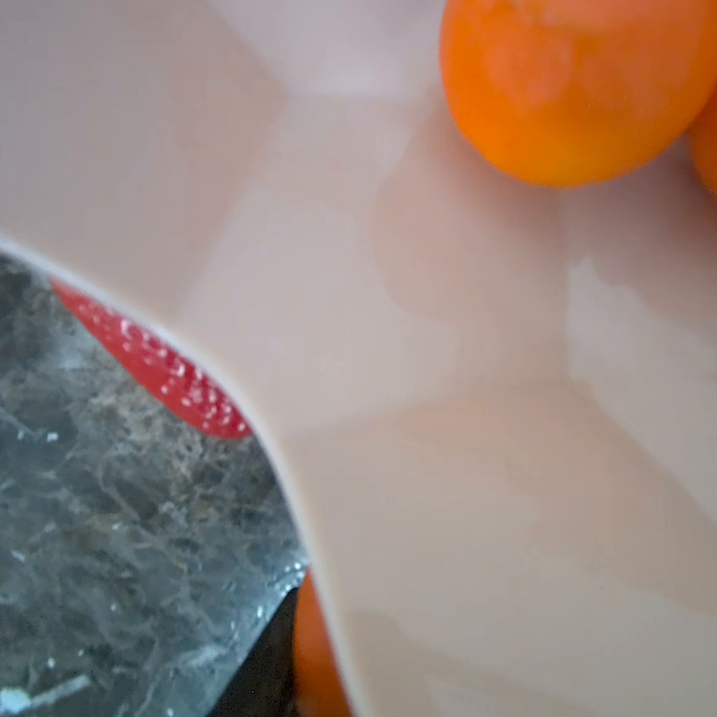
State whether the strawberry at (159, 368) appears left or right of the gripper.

left

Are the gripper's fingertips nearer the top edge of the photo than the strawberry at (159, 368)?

no

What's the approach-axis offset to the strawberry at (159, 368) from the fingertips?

1.2 centimeters

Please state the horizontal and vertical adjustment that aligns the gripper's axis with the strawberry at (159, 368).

left 4.7 centimeters, up 5.1 centimeters

